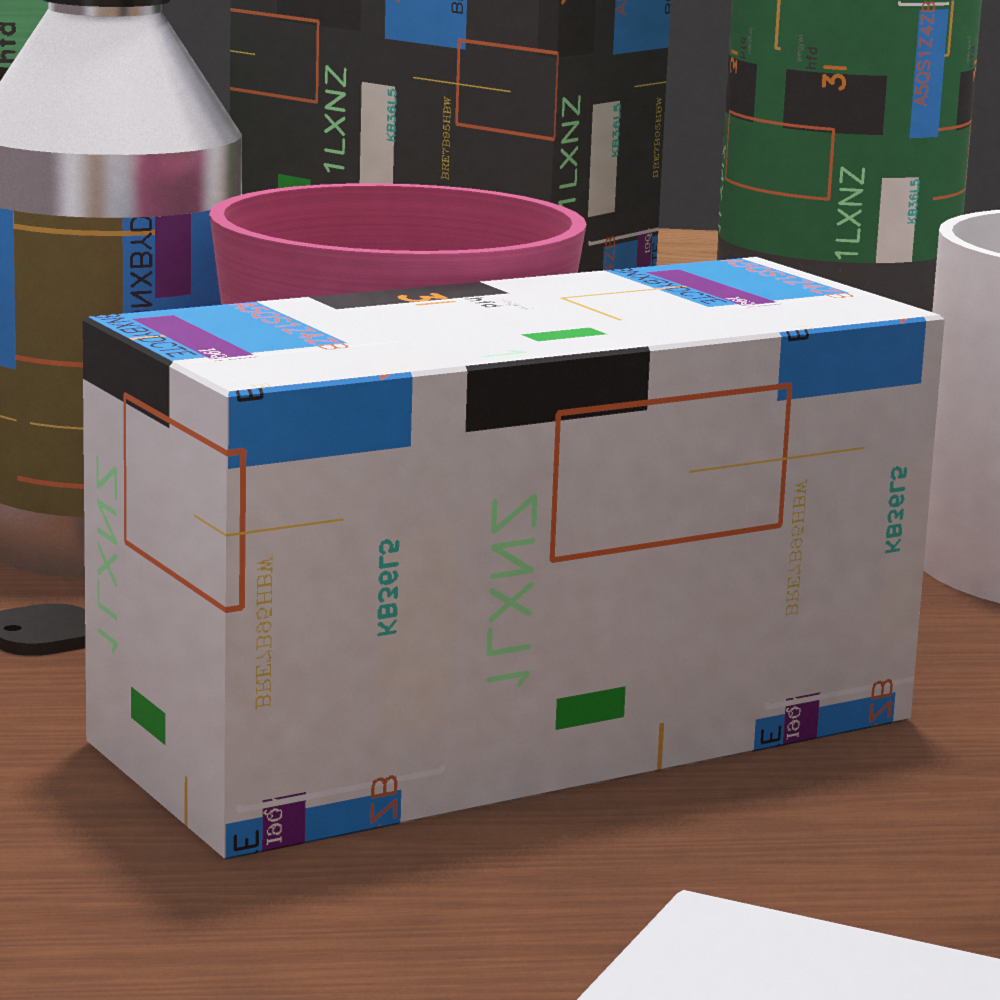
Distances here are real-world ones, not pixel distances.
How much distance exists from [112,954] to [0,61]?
46.5 cm

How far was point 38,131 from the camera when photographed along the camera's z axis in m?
0.61

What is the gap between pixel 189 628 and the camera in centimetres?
48.1

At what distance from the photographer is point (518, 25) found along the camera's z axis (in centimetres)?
83.7

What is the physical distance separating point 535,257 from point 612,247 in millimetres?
317

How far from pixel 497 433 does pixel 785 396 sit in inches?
2.57

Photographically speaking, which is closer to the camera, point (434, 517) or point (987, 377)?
point (434, 517)

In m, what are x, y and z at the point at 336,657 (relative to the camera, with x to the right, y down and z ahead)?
(-0.029, 0.028, 0.481)

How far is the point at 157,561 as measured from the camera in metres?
0.49

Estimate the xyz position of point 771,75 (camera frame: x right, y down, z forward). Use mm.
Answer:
(82, -127, 805)

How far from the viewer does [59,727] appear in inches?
21.25

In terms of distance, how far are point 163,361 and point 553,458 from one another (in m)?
0.07

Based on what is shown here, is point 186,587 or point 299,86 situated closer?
point 186,587

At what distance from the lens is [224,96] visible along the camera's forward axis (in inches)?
50.13

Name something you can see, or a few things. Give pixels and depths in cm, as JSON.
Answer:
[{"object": "box", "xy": [496, 538], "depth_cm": 49.3}]

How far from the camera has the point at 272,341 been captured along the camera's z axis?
49.3cm

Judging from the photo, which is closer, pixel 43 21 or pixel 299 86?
pixel 43 21

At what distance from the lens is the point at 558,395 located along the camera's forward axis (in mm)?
491
